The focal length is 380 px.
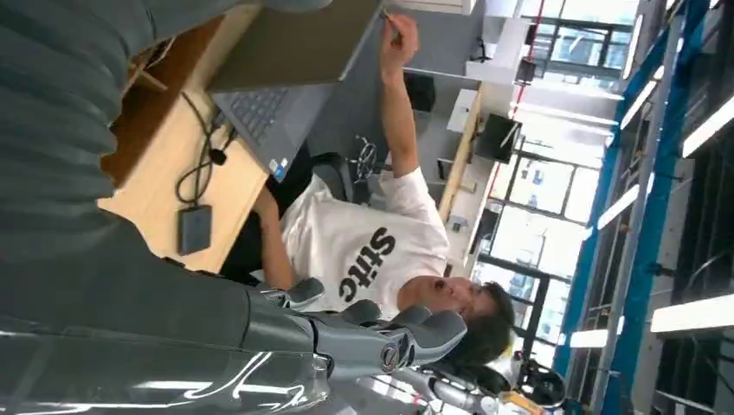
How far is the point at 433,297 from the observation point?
0.96m

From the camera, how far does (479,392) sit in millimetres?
1783

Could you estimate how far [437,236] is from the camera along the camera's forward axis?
1116 millimetres

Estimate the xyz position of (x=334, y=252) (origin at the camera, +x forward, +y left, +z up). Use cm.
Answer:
(111.0, 9.7, -12.6)

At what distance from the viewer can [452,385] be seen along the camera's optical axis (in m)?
1.81

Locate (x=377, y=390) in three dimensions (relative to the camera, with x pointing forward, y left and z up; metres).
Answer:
(3.233, -0.090, -1.564)

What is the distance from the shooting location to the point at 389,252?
109.1cm

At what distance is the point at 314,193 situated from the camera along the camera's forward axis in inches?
47.25

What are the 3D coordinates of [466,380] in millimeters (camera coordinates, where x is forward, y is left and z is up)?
(1833, -489, -841)

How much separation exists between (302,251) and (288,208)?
0.472 ft

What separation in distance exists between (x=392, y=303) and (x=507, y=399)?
123.5 cm

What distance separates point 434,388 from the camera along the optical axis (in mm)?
1801

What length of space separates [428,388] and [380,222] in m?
1.11

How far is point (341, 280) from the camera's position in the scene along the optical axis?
42.88 inches

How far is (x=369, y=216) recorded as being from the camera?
1145 mm
